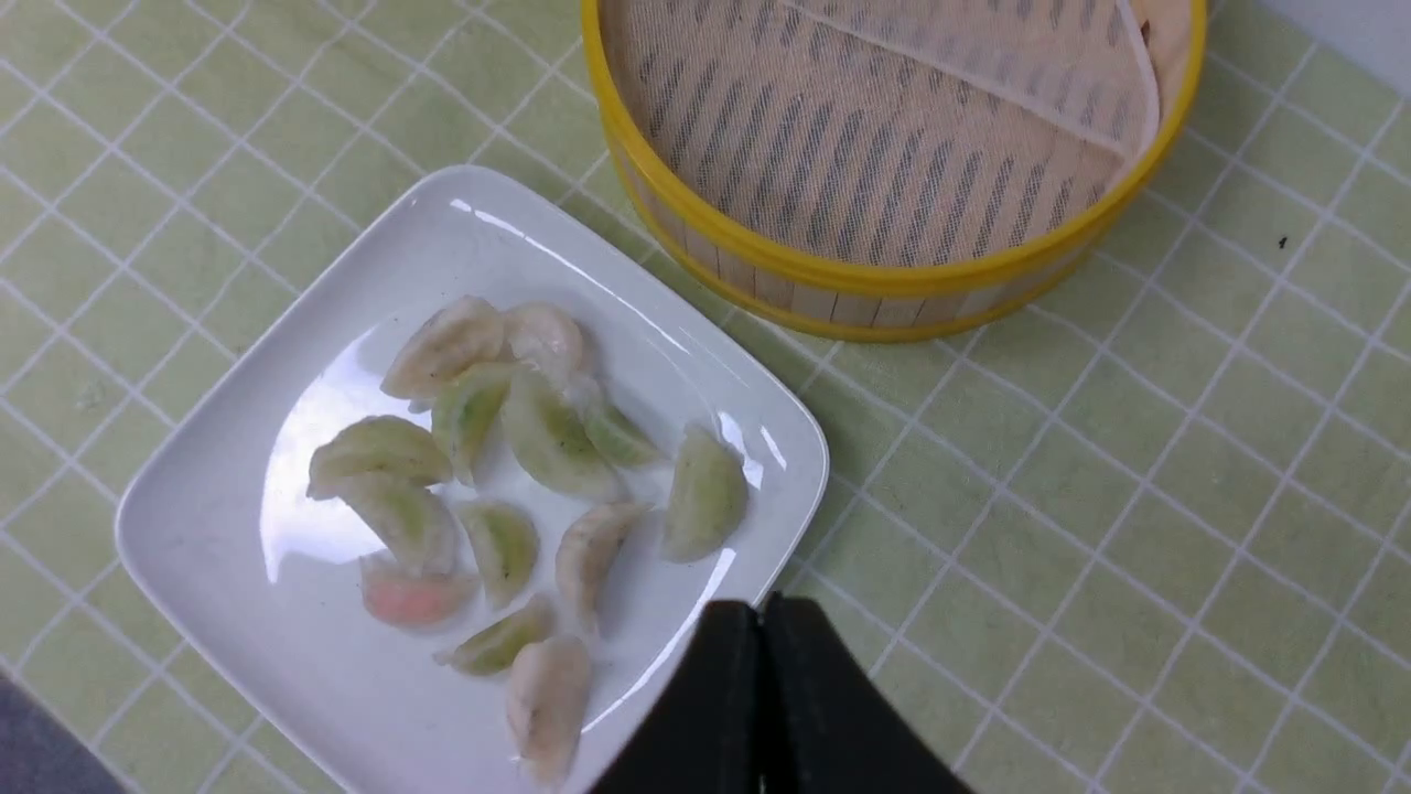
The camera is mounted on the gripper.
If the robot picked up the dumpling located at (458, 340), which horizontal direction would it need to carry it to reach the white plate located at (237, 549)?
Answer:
left
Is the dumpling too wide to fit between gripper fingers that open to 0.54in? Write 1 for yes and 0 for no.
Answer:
1
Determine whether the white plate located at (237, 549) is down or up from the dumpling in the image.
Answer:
down
